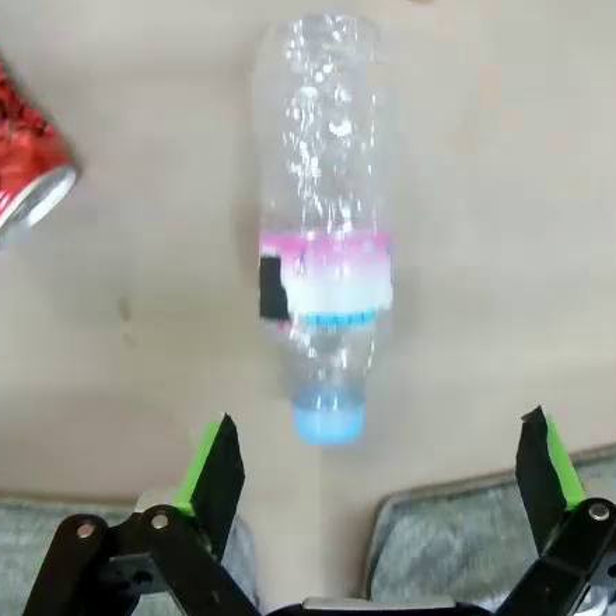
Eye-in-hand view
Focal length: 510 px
Q1. What width must the gripper clear to close on the bottle at pixel column 324, row 128? No need to be exact. Reply in plain English.
A1. The breadth of the bottle at pixel column 324, row 128 is about 46 mm.

Q2. How far away does the bottle at pixel column 324, row 128 sit from the point where this was shot? No need to be exact. Reply in plain English.
A2. The camera's distance to the bottle at pixel column 324, row 128 comes out to 170 mm.

